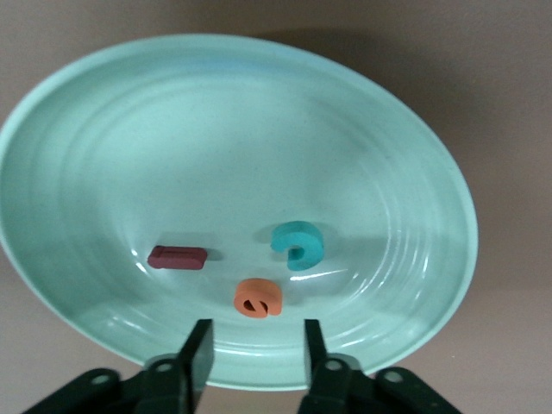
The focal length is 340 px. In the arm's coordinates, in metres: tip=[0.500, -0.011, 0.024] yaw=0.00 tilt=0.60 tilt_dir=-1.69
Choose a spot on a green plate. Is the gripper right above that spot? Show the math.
Green plate: at (186, 140)
Where the gripper would land: (261, 307)
Gap right in the image ≈ -0.026 m
Gap up in the image ≈ 0.092 m
Image right, in the arm's axes = (cos(yaw), sin(yaw)) = (cos(0.00), sin(0.00)) = (1.000, 0.000)
Image up, in the arm's axes = (-sin(yaw), cos(yaw)) = (0.000, 1.000)
Move = gap right × image right + gap up × image up = -0.026 × (1.000, 0.000) + 0.092 × (0.000, 1.000) = (-0.026, 0.092) m
Goal = tip + move = (0.500, -0.011) + (-0.026, 0.092) = (0.474, 0.081) m
Distance to move = √((-0.026)² + 0.092²) = 0.096 m
Lined up (within 0.02 m)? 0.096 ≥ 0.02, so no
